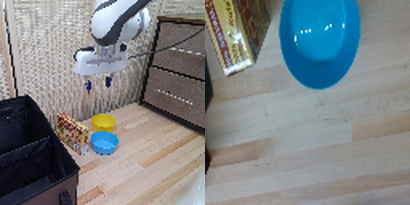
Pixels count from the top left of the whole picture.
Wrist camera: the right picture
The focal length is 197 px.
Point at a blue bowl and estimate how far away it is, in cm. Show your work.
Pixel: (319, 42)
Edge pixels: (281, 45), (358, 45)
Size in pixels = 358 − 281 = 77 px
True size ≈ 13.0 cm
Distance from the camera = focal length × true size / size in pixels = 197 × 13.0 / 77 = 33.3 cm
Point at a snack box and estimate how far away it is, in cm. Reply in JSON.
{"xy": [236, 34], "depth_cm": 21.8}
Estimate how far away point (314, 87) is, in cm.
33.7
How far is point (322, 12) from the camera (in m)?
0.345
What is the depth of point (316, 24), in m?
0.351
